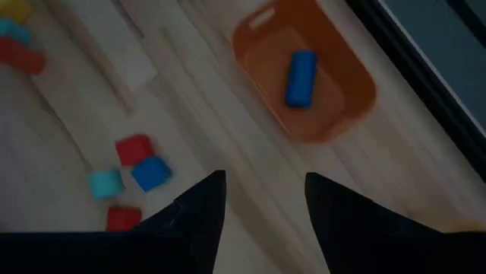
**Question:** Relative to the blue bar, is the gripper on the right or the left in this photo?
**Answer:** Left.

**Question:** Give the horizontal direction the orange bin at (349, 96) has to move in to be centred in the image.
**Answer:** Left.

**Question:** Moving forward 30 cm, would the gripper's fingertips go farther than the orange bin at (349, 96)? Write 1 for yes and 0 for no.
**Answer:** 1

